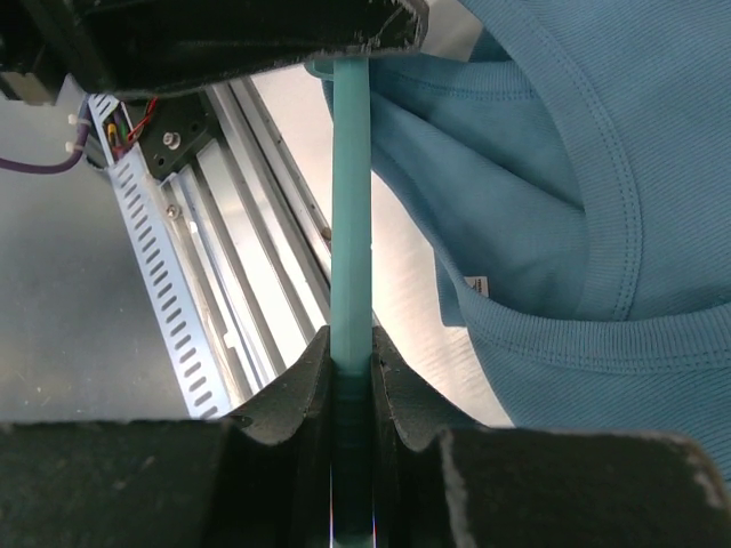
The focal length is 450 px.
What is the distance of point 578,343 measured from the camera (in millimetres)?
166

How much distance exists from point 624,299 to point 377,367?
117 mm

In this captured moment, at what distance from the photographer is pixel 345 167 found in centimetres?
12.1

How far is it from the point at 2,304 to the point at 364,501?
50.6 cm

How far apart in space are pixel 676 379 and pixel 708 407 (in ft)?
0.040

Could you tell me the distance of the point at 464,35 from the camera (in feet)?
0.796

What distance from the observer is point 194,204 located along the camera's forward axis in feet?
1.086

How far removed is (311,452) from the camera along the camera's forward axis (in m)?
0.068

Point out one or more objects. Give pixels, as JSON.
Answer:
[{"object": "hanger", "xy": [351, 206]}]

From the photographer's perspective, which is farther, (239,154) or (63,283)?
(63,283)

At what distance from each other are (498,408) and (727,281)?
0.108 meters

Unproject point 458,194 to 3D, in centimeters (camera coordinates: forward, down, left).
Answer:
(21.1, -3.9, -4.4)

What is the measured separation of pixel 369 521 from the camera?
102mm

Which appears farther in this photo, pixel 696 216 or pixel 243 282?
pixel 243 282

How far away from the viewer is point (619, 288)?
174 mm

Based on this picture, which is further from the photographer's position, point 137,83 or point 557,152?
point 557,152

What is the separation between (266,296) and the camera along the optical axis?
0.290 metres

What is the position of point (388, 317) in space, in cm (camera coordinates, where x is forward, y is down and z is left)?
(25.0, 2.2, -1.3)
